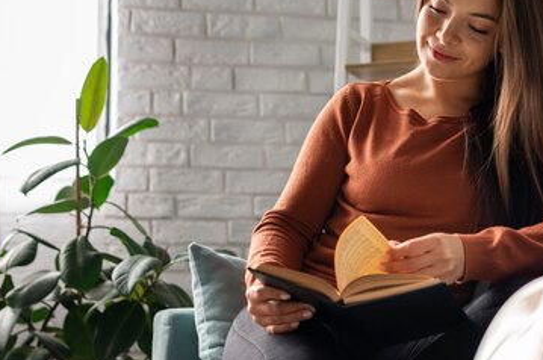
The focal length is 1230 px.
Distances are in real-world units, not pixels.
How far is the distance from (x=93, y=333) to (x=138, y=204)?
69cm

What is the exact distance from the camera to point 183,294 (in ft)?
10.1

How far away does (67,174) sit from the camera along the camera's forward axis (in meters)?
3.72

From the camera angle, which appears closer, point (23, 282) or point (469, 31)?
point (469, 31)

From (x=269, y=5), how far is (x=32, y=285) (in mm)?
1234

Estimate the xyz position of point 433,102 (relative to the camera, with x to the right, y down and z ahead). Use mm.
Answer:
(273, -132, 2069)

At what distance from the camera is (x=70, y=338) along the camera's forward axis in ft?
9.84

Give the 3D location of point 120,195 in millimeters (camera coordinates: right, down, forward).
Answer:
(-444, 47, 3629)

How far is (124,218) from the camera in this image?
3.62 metres

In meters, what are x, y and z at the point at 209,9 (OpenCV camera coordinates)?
(-0.19, -0.52, 3.73)

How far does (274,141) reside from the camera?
12.2 ft

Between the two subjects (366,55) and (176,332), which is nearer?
(176,332)

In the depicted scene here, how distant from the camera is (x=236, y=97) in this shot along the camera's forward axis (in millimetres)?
3713

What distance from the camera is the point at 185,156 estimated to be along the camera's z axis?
366 centimetres

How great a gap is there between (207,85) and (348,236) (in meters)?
2.11

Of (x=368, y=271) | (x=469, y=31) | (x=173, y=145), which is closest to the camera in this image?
(x=368, y=271)

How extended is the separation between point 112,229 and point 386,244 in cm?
161

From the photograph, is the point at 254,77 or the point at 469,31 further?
the point at 254,77

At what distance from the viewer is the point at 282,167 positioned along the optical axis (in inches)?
146

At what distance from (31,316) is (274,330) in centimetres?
158

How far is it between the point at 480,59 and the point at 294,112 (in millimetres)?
1745

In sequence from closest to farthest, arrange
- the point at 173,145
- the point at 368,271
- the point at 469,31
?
the point at 368,271, the point at 469,31, the point at 173,145

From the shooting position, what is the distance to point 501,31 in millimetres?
2009
